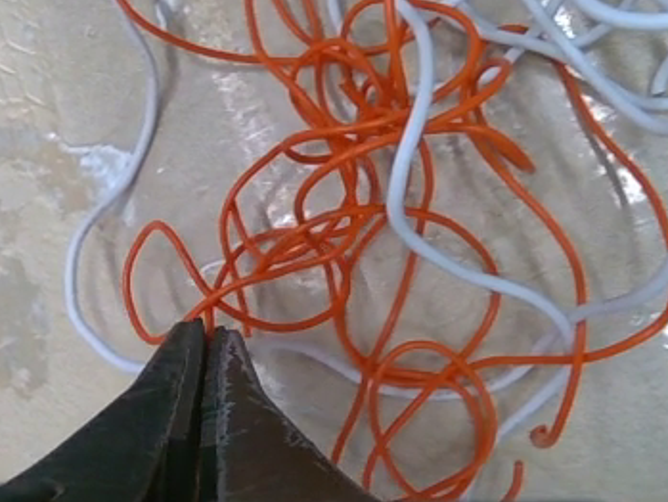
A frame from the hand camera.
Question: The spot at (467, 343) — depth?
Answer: Approximately 0.180 meters.

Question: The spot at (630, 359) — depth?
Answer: Approximately 0.174 meters.

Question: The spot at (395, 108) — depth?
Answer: Approximately 0.171 meters.

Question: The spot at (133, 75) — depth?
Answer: Approximately 0.193 meters.

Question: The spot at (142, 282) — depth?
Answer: Approximately 0.193 meters.

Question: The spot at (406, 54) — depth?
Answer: Approximately 0.177 meters.

